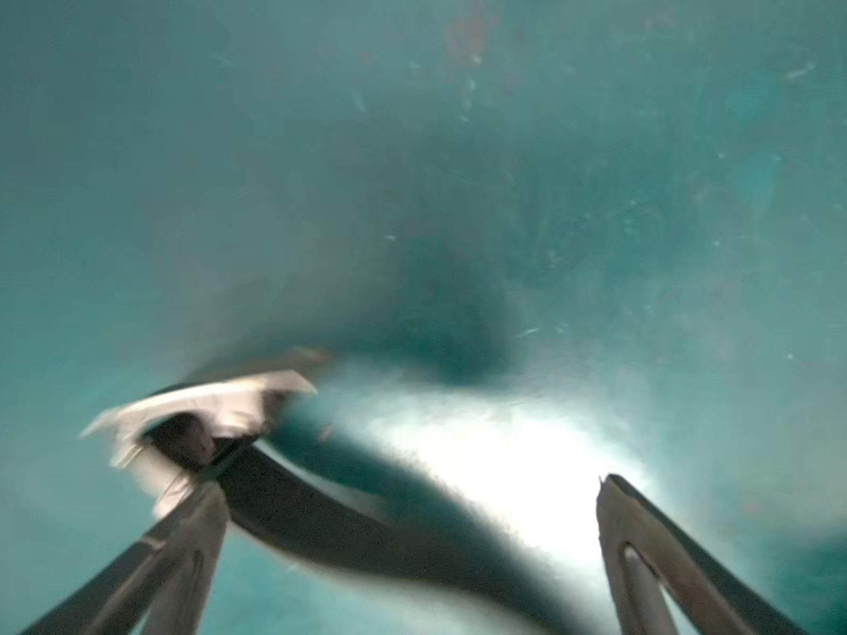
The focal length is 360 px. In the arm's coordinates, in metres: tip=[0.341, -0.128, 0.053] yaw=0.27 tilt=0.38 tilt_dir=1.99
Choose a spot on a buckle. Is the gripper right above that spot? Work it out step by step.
Buckle: pixel (203, 406)
Spot straight below the gripper: (405, 437)
Error right in the picture ≈ -0.080 m
Error up in the picture ≈ 0.011 m
Picture right, in the arm's axes = (cos(yaw), sin(yaw)) = (cos(0.27), sin(0.27)) = (0.964, 0.267)
Picture up, in the arm's axes = (-sin(yaw), cos(yaw)) = (-0.267, 0.964)
Move = error right · picture right + error up · picture up = -0.080 · (0.964, 0.267) + 0.011 · (-0.267, 0.964) = (-0.080, -0.011) m
New position = tip + move = (0.341, -0.128) + (-0.080, -0.011) = (0.261, -0.139) m
Length of the move = √((-0.080)² + (-0.011)²) = 0.081 m
Lined up (within 0.02 m)? 0.081 ≥ 0.02, so no
